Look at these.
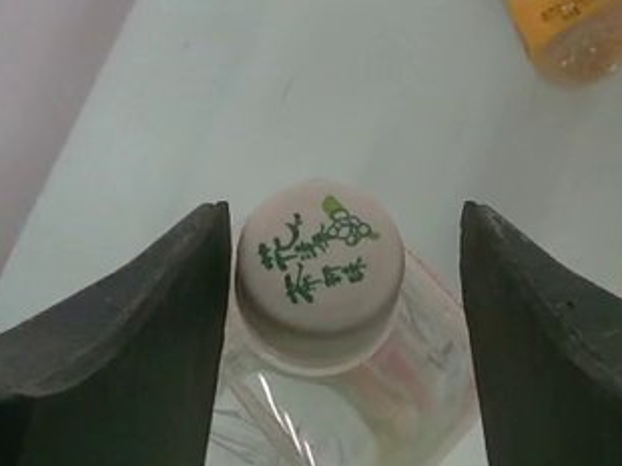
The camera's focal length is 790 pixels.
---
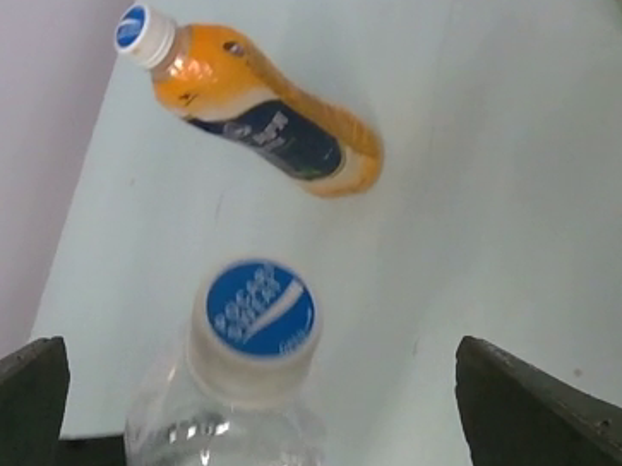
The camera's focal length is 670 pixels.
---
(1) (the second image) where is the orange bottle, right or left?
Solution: Left.
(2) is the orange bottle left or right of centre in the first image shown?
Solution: Right.
